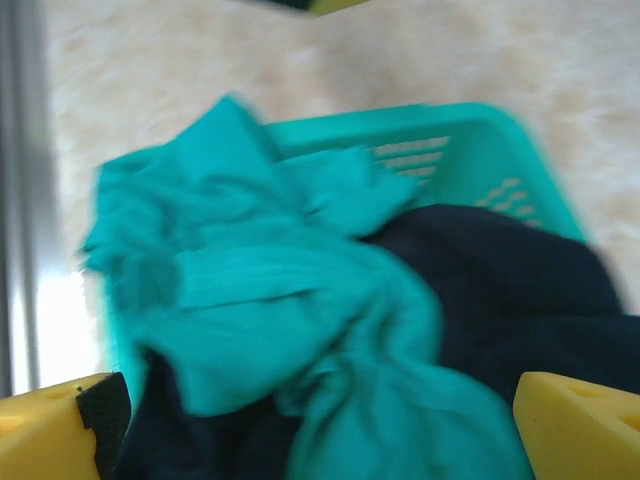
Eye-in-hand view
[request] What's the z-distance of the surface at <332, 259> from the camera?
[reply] It's about 169 mm away.
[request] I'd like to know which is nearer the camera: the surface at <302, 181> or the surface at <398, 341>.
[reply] It's the surface at <398, 341>.
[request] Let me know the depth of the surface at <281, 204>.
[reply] It's roughly 198 mm from the lens.
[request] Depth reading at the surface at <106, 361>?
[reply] I'd say 261 mm.
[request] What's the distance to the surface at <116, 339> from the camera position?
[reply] Depth: 165 mm.
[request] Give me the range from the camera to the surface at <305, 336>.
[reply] Approximately 153 mm.
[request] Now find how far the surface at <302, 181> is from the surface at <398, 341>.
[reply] Best guess: 101 mm.
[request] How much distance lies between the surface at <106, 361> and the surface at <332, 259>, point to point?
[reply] Somewhere around 188 mm.
